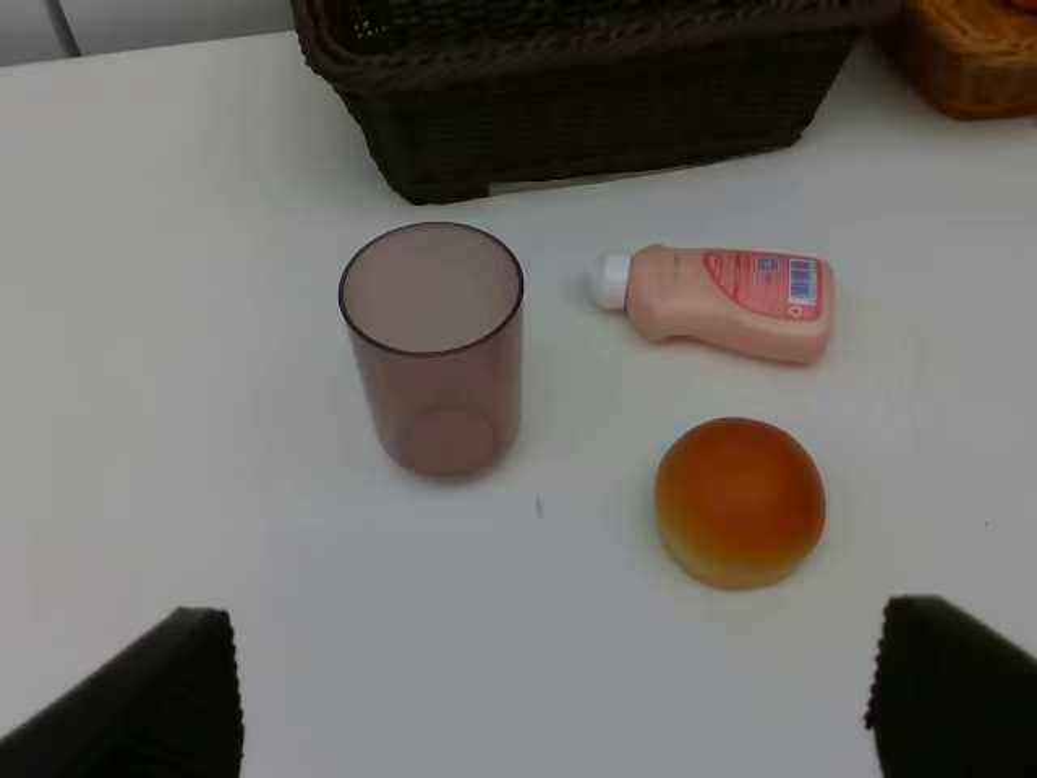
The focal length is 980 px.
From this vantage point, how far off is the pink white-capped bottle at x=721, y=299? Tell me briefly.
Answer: Its depth is about 451 mm.
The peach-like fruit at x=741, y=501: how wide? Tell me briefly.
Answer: Just about 66 mm.
